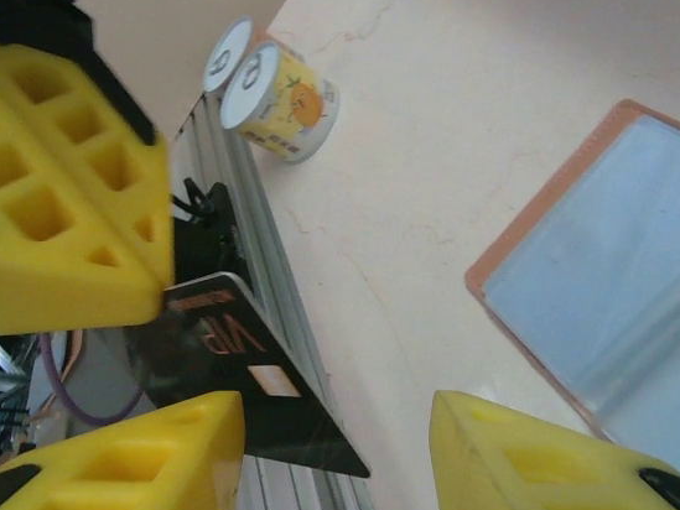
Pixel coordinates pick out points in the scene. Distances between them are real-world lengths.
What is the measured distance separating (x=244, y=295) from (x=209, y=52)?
1.963 ft

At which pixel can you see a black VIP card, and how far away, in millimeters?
(259, 378), 106 millimeters

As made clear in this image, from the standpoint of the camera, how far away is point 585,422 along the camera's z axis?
0.181 meters

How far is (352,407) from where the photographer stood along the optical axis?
0.885 ft

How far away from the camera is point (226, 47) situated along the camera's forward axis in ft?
1.461

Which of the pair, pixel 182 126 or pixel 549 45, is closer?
pixel 549 45

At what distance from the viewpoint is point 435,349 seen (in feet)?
0.792

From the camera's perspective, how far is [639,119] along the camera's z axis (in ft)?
0.655

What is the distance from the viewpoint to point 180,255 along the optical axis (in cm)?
39.1

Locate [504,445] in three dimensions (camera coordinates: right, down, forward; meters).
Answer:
(0.024, 0.028, 0.072)

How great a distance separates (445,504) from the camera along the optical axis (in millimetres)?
85

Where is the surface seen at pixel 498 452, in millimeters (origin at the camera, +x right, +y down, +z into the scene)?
(22, 28, 70)

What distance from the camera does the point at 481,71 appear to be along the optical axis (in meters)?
0.277

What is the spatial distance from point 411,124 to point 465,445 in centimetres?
26.2

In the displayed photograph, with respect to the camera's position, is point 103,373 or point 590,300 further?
point 103,373

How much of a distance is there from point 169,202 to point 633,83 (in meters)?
0.200

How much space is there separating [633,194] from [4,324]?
0.684ft

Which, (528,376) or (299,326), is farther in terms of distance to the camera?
(299,326)
